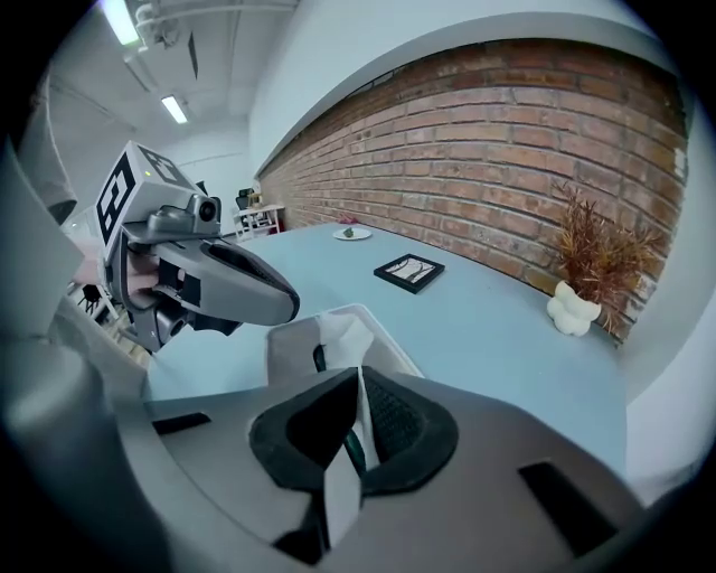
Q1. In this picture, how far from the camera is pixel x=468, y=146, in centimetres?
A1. 35.7 cm.

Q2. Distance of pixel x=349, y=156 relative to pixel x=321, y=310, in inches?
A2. 34.4 in.

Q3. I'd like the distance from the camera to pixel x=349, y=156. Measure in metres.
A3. 0.768 m.

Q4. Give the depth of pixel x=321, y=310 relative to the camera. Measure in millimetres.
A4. 293 mm.

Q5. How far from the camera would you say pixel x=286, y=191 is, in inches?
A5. 70.6 in.

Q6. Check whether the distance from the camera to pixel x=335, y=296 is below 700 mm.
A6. Yes.

